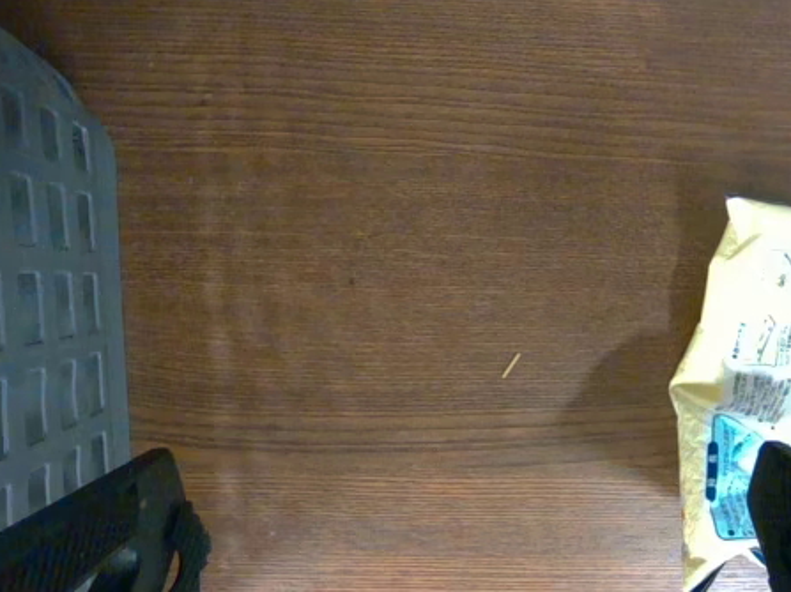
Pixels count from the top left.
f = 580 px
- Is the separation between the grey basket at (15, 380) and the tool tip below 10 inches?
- yes
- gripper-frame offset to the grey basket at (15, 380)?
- 6.8 inches left, 2.3 inches down, 4.1 inches forward
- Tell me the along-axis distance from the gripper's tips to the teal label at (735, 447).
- 5.5 inches
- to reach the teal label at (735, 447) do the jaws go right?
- yes
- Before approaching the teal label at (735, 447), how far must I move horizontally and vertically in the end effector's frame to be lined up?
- 5.0 inches right, 4.9 inches down
